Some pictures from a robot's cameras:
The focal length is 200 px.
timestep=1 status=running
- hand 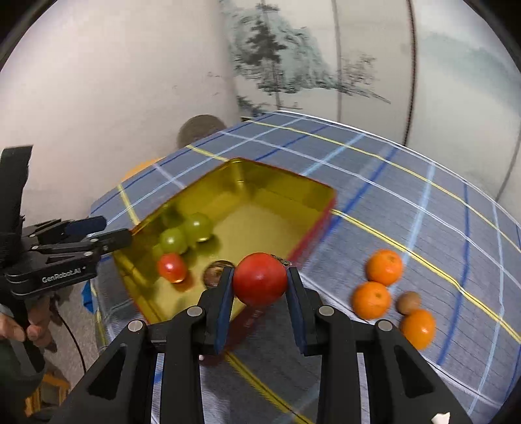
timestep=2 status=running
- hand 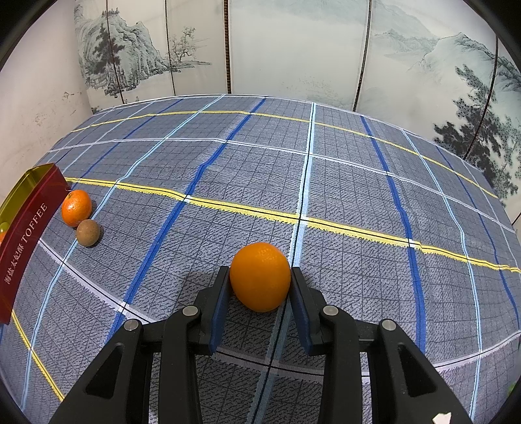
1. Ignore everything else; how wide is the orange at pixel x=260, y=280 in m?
0.033 meters
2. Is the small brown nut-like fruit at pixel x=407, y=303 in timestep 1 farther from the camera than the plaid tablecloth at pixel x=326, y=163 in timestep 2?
nope
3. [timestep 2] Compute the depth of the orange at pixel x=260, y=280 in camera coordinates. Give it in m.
0.097 meters
